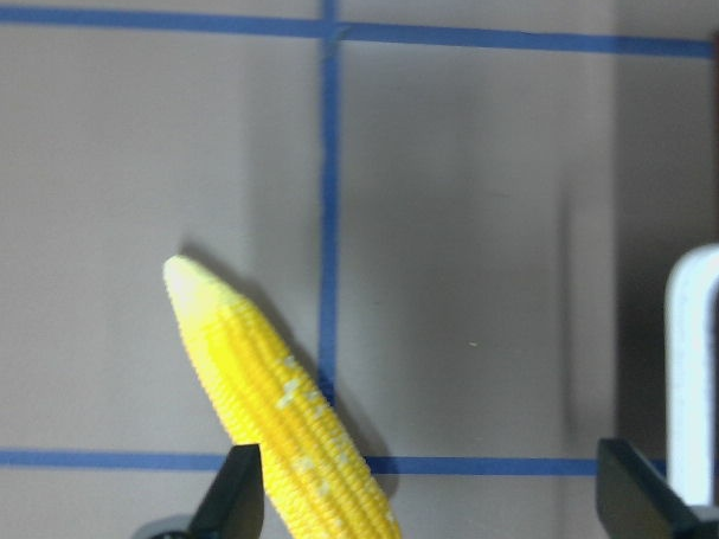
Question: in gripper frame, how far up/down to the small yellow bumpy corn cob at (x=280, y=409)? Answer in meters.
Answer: The gripper should go 0.037 meters down.

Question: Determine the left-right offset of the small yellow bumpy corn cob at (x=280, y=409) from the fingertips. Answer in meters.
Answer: Should be 0.067 meters to the left.

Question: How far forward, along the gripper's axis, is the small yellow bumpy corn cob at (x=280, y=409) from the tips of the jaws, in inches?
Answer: About 4.9 inches along the axis.

